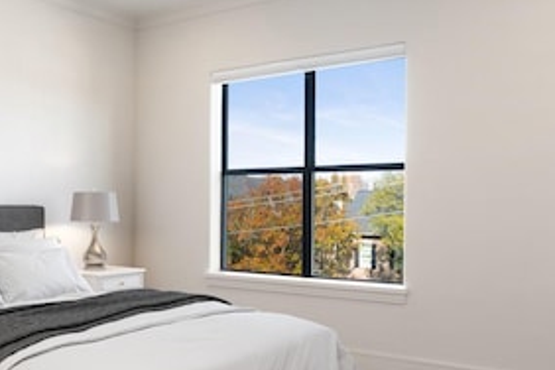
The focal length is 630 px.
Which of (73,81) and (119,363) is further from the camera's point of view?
(73,81)

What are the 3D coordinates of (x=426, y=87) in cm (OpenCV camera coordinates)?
(97, -63, 414)

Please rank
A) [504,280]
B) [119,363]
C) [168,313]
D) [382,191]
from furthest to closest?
[382,191], [504,280], [168,313], [119,363]

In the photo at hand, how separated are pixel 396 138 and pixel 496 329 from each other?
1449 mm

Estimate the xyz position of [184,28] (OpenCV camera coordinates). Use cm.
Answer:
(-78, -131, 533)

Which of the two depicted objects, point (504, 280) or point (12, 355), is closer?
point (12, 355)

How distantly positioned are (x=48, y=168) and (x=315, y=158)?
206cm

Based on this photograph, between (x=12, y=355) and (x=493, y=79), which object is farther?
(x=493, y=79)

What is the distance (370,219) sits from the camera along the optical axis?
457 cm

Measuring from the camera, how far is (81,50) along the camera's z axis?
5.14m

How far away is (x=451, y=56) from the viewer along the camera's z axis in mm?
4044

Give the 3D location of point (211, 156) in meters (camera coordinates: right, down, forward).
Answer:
(-0.54, -0.23, 5.15)

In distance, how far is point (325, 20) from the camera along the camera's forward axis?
459 centimetres

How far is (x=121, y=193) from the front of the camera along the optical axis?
5477 mm

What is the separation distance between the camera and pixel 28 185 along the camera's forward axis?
4.72m

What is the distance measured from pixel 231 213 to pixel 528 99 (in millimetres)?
2505

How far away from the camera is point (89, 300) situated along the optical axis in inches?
133

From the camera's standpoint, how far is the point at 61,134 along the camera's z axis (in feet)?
16.3

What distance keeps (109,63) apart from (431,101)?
279 cm

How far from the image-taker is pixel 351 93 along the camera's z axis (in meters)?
4.71

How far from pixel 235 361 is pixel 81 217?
2.55m

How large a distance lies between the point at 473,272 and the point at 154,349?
2236 millimetres

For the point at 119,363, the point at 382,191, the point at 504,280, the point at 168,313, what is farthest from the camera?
the point at 382,191
